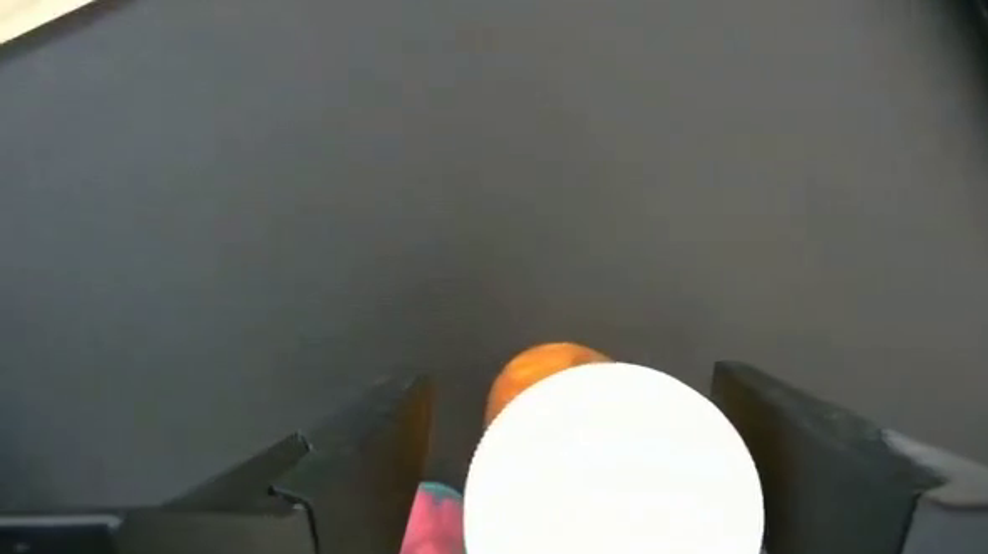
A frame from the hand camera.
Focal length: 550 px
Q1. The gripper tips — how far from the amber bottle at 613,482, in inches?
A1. I estimate 1.2 in.

